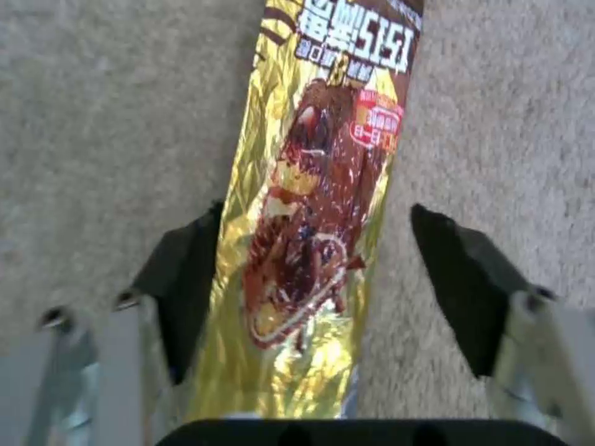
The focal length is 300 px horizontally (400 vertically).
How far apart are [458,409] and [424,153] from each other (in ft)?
0.336

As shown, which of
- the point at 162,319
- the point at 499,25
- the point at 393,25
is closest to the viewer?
the point at 162,319

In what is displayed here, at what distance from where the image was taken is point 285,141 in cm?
12.4

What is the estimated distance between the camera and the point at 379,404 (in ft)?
0.477

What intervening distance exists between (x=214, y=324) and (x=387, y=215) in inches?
3.58

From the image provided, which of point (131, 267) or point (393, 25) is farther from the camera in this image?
point (393, 25)

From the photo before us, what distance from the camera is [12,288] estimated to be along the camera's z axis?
10.9 centimetres

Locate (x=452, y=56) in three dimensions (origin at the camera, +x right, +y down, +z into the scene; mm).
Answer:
(85, -70, 166)

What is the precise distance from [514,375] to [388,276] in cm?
7.5

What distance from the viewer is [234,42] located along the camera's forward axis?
5.30 inches

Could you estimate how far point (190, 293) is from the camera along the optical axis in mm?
90

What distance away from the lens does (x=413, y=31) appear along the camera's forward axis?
0.490ft

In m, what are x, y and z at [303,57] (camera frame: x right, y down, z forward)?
(0.002, -0.053, 0.128)

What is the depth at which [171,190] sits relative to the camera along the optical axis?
12.5cm

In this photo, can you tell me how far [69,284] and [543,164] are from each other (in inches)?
9.76

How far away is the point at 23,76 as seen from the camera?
0.113 m

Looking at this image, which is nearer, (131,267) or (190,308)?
(190,308)

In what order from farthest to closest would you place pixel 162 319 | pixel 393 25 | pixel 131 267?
pixel 393 25 → pixel 131 267 → pixel 162 319

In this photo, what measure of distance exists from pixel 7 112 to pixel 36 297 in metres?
0.053

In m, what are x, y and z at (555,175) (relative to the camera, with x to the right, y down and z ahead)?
(0.157, -0.022, 0.183)

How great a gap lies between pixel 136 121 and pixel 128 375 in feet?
0.289

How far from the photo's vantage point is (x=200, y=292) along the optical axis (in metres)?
0.099

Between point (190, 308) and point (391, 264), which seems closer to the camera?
point (190, 308)
